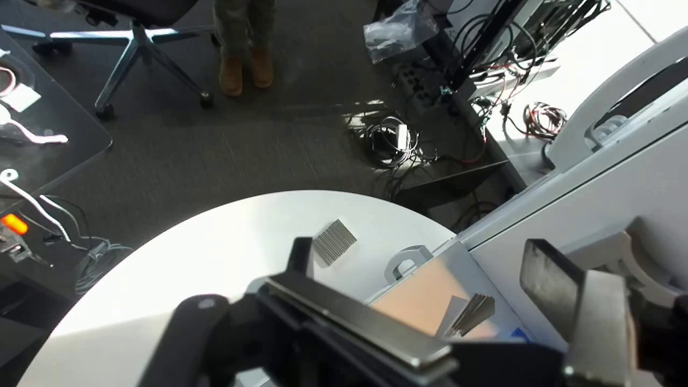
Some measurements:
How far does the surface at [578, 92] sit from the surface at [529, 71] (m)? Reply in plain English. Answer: It comes to 0.39 metres.
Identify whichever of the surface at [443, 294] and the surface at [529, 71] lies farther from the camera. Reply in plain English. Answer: I think the surface at [529, 71].
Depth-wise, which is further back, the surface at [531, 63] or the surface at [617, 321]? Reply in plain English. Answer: The surface at [531, 63] is more distant.
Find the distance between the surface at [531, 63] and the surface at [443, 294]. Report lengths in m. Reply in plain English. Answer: It comes to 2.04 metres.
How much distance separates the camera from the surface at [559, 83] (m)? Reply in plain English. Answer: It's roughly 2.18 metres from the lens.
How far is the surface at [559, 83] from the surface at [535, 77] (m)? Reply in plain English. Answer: 0.21 metres
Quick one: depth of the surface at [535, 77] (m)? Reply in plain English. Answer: It's about 2.07 metres away.
